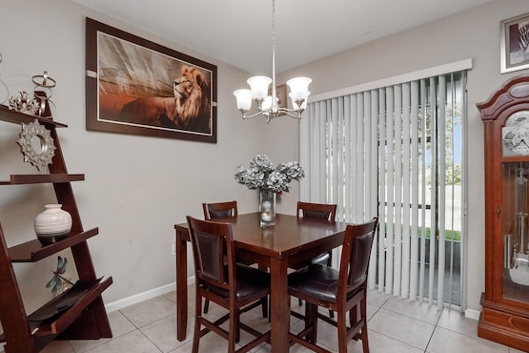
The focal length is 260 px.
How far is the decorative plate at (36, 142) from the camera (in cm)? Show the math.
Endpoints: (37, 119), (37, 171)
Actual span: about 33.6 cm
Span in the image = 171 - 119 = 52 px
Depth = focal length * actual span / span in the image = 260 * 33.6 / 52 = 168.0 cm
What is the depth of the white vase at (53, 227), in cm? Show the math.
Endpoints: (51, 203), (51, 243)
Actual span: about 25.1 cm
Span in the image = 243 - 203 = 40 px
Depth = focal length * actual span / span in the image = 260 * 25.1 / 40 = 163.2 cm
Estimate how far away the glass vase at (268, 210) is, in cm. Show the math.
Endpoints: (266, 190), (266, 226)
Actual span: about 29.0 cm
Span in the image = 226 - 190 = 36 px
Depth = focal length * actual span / span in the image = 260 * 29.0 / 36 = 209.4 cm
